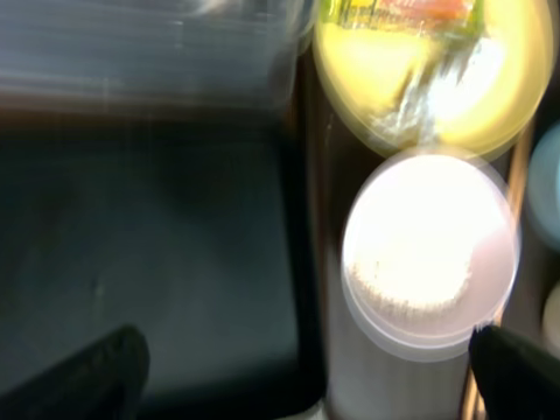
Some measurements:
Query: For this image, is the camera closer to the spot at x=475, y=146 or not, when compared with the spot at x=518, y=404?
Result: no
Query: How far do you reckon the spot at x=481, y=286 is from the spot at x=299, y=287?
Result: Looks like 0.13 m.
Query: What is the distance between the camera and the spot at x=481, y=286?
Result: Maybe 0.26 m.
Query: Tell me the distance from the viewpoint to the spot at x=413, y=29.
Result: Roughly 0.28 m from the viewpoint.
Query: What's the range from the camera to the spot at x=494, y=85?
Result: Maybe 0.28 m.
